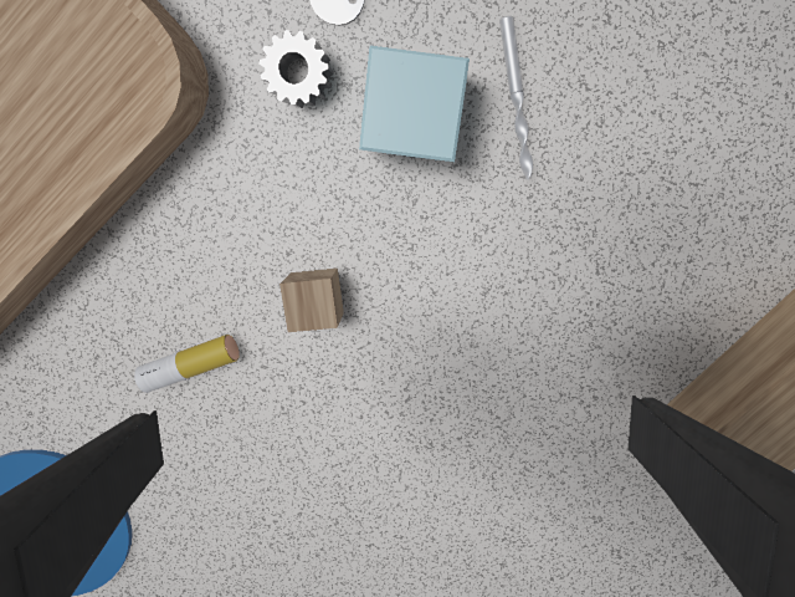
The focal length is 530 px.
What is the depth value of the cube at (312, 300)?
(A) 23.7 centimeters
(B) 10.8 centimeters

A

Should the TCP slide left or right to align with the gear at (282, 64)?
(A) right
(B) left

B

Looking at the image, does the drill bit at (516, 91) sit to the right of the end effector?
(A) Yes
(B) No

A

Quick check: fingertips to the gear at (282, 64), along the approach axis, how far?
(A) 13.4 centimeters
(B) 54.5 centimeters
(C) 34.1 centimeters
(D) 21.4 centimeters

A

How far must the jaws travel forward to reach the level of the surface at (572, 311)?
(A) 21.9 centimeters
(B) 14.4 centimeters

B

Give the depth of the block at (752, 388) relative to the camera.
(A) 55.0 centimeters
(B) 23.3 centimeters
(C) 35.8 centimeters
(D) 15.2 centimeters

B

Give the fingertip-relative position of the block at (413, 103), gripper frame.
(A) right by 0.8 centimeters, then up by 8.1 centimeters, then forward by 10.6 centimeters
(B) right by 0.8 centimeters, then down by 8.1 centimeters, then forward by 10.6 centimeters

A

